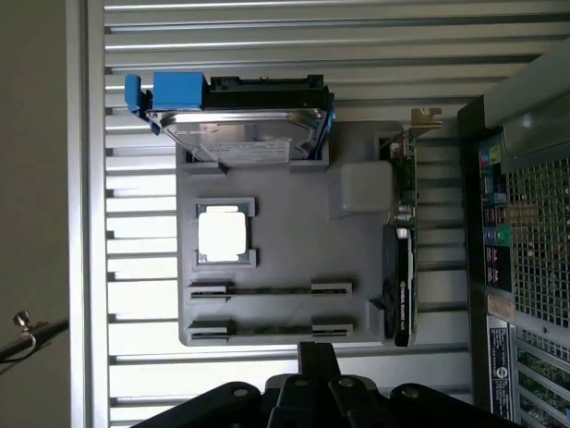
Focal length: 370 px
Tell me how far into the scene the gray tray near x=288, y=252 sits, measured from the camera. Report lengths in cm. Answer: About 34.0 cm
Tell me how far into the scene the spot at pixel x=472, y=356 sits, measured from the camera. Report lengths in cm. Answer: About 33.0 cm
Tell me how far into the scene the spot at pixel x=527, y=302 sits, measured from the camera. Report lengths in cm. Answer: About 27.6 cm
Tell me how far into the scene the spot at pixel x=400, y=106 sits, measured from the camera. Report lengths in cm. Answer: About 35.6 cm
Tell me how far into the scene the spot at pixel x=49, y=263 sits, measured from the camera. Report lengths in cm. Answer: About 123.2 cm
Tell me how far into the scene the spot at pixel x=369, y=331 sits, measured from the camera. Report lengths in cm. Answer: About 33.8 cm
